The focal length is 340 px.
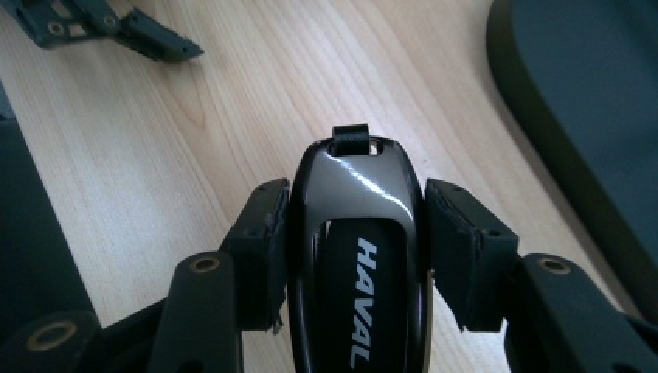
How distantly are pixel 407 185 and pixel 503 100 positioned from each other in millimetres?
145

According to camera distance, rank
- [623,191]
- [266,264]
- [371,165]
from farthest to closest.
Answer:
[623,191] → [371,165] → [266,264]

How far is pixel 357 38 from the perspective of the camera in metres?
0.207

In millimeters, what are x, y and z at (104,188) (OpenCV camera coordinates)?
(-131, 2, 196)

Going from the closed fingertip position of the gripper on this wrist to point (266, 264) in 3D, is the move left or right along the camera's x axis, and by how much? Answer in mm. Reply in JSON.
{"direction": "left", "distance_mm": 22}

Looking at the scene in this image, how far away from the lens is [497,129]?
19.8 cm

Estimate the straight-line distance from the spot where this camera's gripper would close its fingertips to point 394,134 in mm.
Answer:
98

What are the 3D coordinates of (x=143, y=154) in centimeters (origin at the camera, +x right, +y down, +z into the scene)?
(-10.9, -1.9, 19.9)

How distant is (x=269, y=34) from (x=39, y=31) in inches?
4.39

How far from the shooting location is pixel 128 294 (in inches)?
7.43

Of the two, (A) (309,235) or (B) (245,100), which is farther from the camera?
(B) (245,100)

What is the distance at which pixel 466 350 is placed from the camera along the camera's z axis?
0.600 feet

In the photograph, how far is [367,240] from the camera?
8.8 cm

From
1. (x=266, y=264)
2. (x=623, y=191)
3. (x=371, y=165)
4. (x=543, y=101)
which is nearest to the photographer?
(x=266, y=264)

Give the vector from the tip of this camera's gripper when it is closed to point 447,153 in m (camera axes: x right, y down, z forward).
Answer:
(0.061, -0.026, 0.084)

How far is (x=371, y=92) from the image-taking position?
0.202 meters

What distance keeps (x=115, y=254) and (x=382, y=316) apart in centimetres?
17.2

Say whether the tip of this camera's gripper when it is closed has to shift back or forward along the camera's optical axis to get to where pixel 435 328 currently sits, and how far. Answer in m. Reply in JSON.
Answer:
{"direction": "forward", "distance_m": 0.072}

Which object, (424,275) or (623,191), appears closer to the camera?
(424,275)

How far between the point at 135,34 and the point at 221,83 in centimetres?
4.9

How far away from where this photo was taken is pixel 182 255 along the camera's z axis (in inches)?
7.53

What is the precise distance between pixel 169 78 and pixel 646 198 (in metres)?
0.288

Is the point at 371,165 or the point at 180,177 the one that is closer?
the point at 371,165

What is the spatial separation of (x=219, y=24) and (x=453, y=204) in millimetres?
191

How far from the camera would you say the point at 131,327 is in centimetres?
6.1

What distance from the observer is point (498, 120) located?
0.652 ft

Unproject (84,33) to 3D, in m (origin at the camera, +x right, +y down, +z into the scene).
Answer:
(-0.113, -0.071, 0.155)
